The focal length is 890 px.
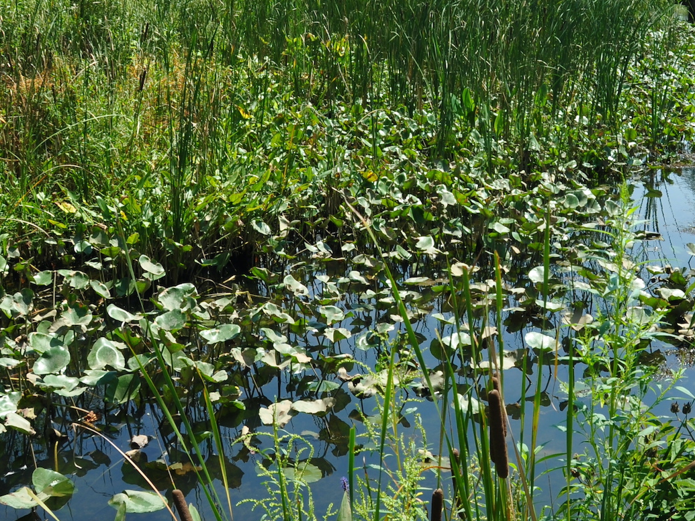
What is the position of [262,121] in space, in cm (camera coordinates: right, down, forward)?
(-44, -75, 485)

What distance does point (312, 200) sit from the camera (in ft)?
14.0

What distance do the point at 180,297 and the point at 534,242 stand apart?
1577mm

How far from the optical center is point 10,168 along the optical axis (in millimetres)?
4234

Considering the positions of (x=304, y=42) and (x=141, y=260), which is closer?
(x=141, y=260)

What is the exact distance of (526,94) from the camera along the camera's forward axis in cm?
555

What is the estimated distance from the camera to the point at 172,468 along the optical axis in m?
2.83

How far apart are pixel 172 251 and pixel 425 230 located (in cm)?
112

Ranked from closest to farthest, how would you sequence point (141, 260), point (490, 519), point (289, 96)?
point (490, 519)
point (141, 260)
point (289, 96)

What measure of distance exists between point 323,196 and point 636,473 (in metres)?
2.66

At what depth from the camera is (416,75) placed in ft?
18.8

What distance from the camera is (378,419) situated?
1.71 metres

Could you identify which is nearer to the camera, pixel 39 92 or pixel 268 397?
pixel 268 397

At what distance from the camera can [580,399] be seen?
9.01 ft

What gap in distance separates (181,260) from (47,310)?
537 millimetres

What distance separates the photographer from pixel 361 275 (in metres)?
3.74

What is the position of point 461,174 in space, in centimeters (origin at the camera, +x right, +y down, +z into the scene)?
(58, -44, 452)

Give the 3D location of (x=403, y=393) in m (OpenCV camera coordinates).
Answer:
(0.17, 0.39, 2.73)

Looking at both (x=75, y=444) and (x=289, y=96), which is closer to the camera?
(x=75, y=444)

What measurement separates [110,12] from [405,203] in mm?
3002

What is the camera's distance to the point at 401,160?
4.62 meters

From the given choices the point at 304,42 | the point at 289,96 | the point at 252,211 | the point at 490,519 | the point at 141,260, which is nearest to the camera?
the point at 490,519

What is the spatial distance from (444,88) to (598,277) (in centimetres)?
173
